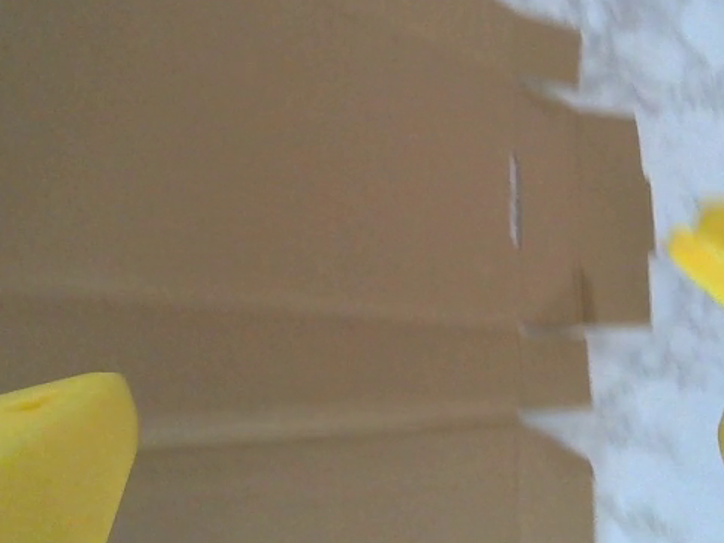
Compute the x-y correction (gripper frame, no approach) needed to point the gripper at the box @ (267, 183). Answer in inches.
2.9 in left, 1.5 in down
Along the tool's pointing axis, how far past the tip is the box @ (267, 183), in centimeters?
16.6 cm
